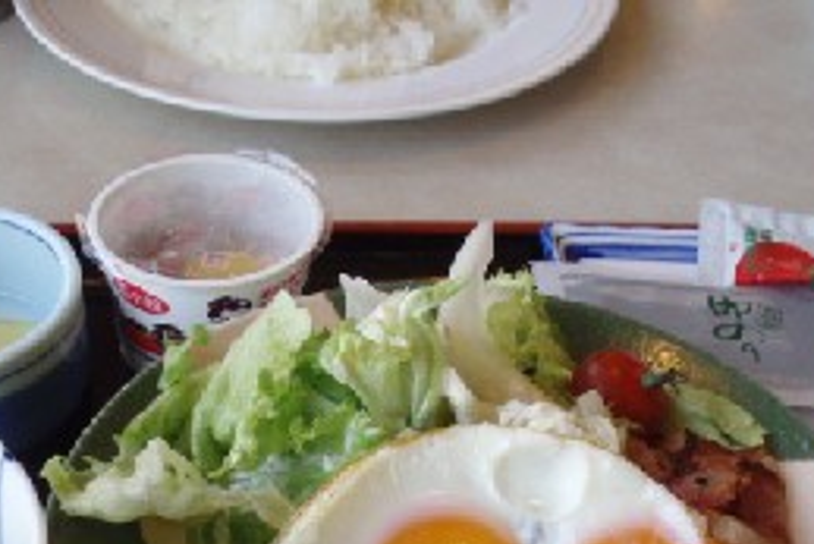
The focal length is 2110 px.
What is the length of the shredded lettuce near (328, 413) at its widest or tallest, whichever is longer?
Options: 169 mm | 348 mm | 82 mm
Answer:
169 mm
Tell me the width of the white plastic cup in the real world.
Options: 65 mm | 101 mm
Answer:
65 mm
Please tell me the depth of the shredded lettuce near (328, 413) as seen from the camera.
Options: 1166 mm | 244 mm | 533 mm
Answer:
533 mm
